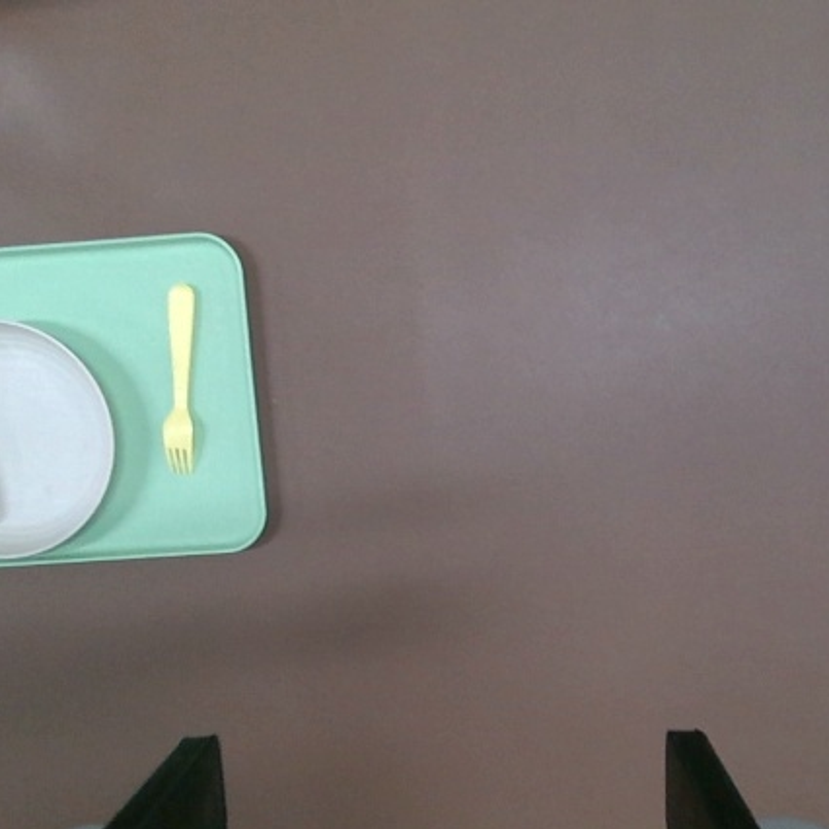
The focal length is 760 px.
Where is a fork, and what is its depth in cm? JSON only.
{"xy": [181, 302], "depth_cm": 61.8}
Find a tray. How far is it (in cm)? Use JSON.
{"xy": [94, 292], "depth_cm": 62.3}
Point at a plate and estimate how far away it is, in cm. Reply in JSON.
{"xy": [43, 429], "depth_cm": 63.5}
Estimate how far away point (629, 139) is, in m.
0.60
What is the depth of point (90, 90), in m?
0.61
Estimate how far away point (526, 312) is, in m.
0.62
